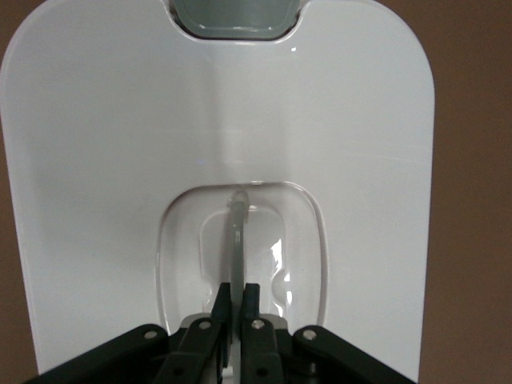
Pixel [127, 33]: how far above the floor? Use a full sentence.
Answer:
Pixel [127, 33] is 5.7 inches above the floor.
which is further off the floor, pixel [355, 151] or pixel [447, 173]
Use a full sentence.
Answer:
The one that's higher is pixel [355, 151].
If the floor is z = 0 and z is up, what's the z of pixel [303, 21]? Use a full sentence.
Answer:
Relative to the floor, the height of pixel [303, 21] is 5.8 inches.
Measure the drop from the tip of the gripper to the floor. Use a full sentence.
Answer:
The tool tip's height over the floor is 6.5 inches.
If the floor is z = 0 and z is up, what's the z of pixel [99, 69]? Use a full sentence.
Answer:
Measured up from the floor, pixel [99, 69] is at 5.6 inches.
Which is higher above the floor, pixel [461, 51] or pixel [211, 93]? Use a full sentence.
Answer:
Of pixel [461, 51] and pixel [211, 93], pixel [211, 93] is higher.
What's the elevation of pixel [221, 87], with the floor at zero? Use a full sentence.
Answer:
Relative to the floor, the height of pixel [221, 87] is 5.7 inches.
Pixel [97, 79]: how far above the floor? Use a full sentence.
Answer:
Measured up from the floor, pixel [97, 79] is at 5.6 inches.
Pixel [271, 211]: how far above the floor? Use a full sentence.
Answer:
Pixel [271, 211] is 5.9 inches above the floor.
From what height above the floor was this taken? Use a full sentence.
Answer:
The camera is 12.6 inches above the floor.
